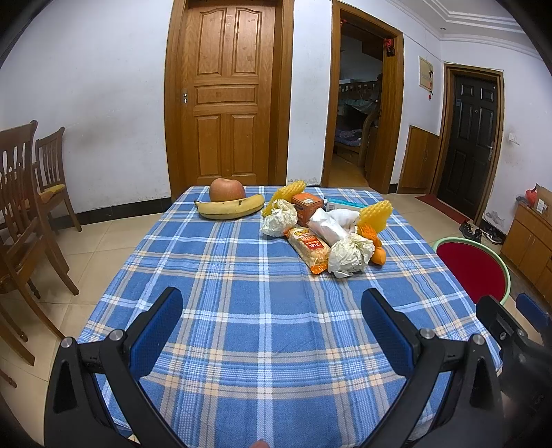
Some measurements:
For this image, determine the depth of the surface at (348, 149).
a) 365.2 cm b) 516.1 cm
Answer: a
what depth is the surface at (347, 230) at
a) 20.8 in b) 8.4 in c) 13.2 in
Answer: c
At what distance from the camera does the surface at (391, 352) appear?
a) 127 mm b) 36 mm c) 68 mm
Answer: c
